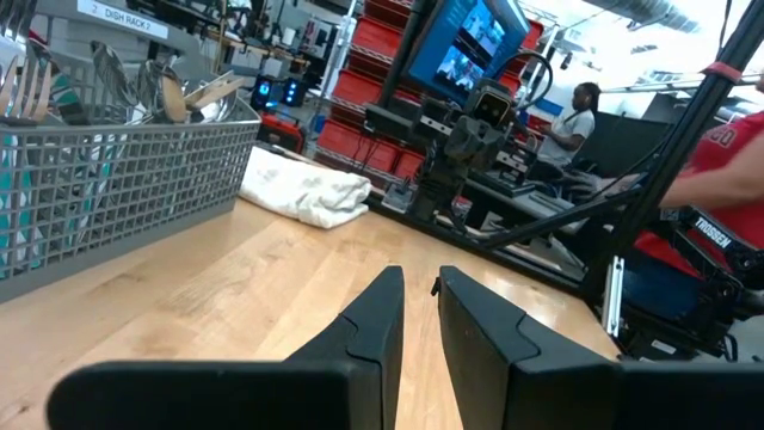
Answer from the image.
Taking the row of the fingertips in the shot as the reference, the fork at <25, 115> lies above it.
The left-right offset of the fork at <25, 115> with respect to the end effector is 22.8 centimetres to the left.
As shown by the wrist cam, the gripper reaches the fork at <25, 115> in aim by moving up.
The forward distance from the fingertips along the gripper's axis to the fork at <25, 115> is 14.1 centimetres.
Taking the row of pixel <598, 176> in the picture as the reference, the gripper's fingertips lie below it.
